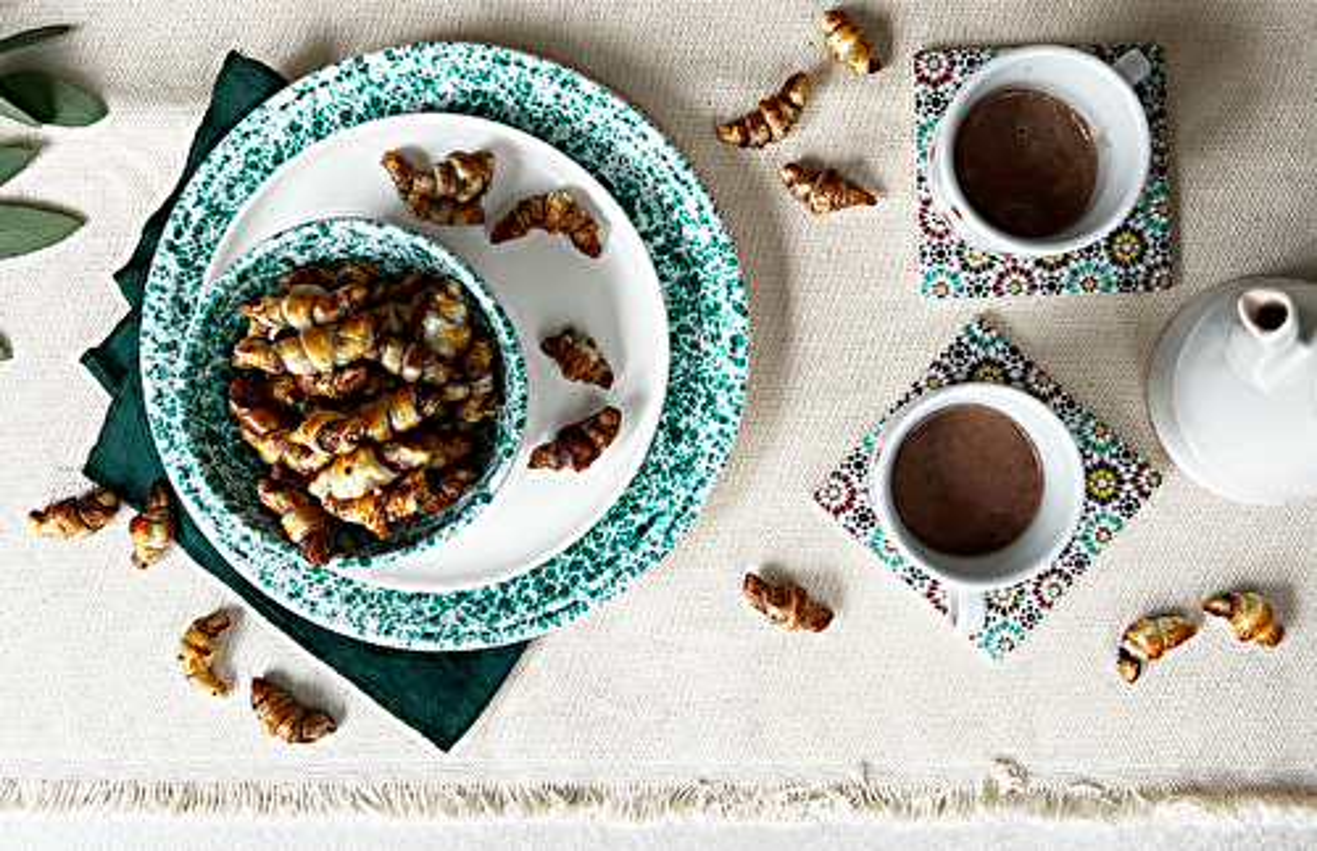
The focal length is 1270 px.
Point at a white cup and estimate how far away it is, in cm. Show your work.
Pixel: (1041, 525)
Endpoints: (967, 633), (1004, 385)
Size in the image = √((1004 − 967)² + (633 − 385)²) = 251 px
True size ≈ 9.5 cm
Depth = focal length × true size / size in the image = 1270 × 9.5 / 251 = 48.1 cm
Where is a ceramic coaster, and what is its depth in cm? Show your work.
Pixel: (1099, 467)
Endpoints: (846, 454), (1131, 517)
Size in the image = √((1131 − 846)² + (517 − 454)²) = 292 px
True size ≈ 11.8 cm
Depth = focal length × true size / size in the image = 1270 × 11.8 / 292 = 51.3 cm
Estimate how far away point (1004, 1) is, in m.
0.506
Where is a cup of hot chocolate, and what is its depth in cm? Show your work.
Pixel: (978, 491)
Endpoints: (975, 383), (981, 628)
Size in the image = √((981 − 975)² + (628 − 383)²) = 245 px
True size ≈ 9.6 cm
Depth = focal length × true size / size in the image = 1270 × 9.6 / 245 = 49.8 cm
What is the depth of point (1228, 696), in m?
0.522
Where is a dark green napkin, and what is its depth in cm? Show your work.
Pixel: (135, 465)
Endpoints: (146, 227), (446, 749)
Size in the image = √((446 − 146)² + (749 − 227)²) = 602 px
True size ≈ 24.6 cm
Depth = focal length × true size / size in the image = 1270 × 24.6 / 602 = 51.9 cm
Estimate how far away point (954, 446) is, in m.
0.497
